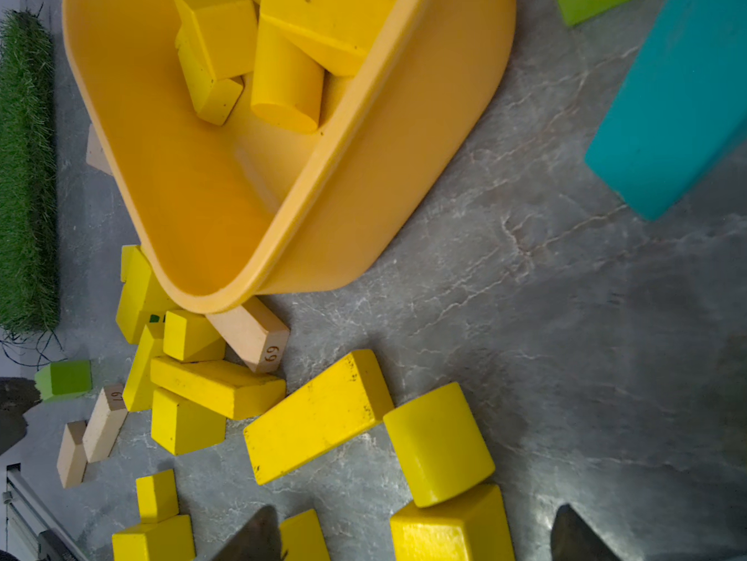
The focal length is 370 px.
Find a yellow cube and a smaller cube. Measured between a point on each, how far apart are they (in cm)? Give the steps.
Yellow cube: at (443, 455), depth ≈ 12.0 cm
Smaller cube: at (152, 547), depth ≈ 24.0 cm
Difference in the image plane ≈ 20.2 cm
Depth difference = 24.0 - 12.0 = 12.0 cm
Total distance = √(difference in the image plane² + depth difference²) = √(20.2² + 12.0²) = 23.5 cm
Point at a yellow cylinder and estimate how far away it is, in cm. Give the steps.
Location: (288, 76)
Edges: (254, 73), (323, 80)
Apparent size = √((323 - 254)² + (80 - 73)²) = 69 px
True size ≈ 2.9 cm
Depth = focal length · true size / apparent size = 370 · 2.9 / 69 = 15.6 cm
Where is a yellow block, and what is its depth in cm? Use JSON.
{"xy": [454, 556], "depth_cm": 11.3}
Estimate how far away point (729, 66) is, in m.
0.080
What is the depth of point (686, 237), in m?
0.106
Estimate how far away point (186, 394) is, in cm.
20.3
